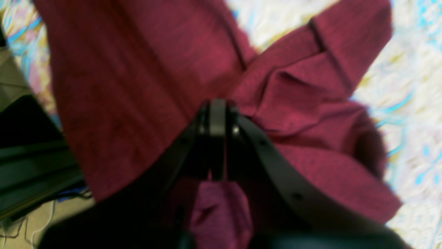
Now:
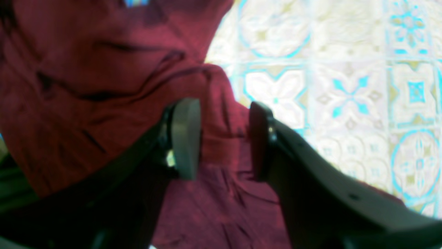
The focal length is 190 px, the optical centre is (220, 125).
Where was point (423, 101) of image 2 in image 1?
out of view
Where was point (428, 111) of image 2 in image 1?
out of view
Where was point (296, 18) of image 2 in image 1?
[406, 70]
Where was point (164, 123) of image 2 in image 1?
on the gripper
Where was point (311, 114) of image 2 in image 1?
[396, 175]
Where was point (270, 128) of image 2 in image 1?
on the gripper
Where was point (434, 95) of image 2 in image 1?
out of view
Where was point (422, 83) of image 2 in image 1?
out of view
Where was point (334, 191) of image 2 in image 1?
on the gripper
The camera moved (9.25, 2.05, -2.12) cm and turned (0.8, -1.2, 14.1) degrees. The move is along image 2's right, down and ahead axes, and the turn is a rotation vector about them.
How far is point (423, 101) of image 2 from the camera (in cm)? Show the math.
In image 1: out of view, so can't triangulate
Depth by eye ≈ 22.4 cm
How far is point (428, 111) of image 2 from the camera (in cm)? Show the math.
In image 1: out of view, so can't triangulate
Depth by eye ≈ 22.4 cm
